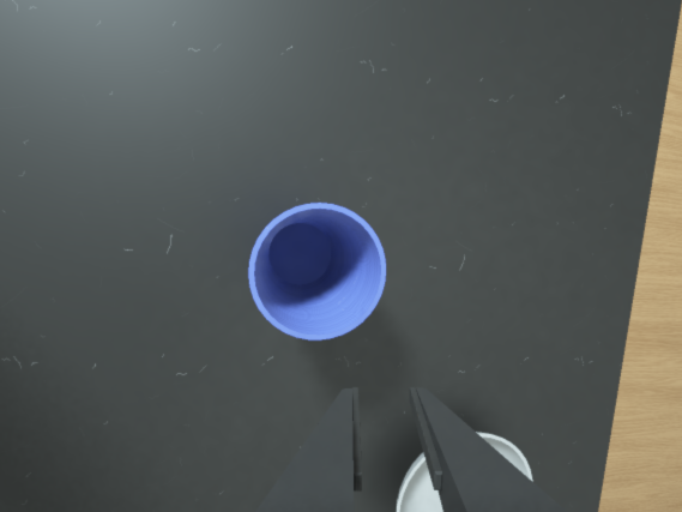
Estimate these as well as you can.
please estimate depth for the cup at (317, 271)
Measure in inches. 13.5 in
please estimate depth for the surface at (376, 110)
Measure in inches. 13.5 in
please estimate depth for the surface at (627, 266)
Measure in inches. 16.2 in
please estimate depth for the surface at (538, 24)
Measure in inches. 14.3 in
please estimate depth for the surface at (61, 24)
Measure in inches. 11.6 in
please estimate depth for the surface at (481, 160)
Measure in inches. 14.4 in
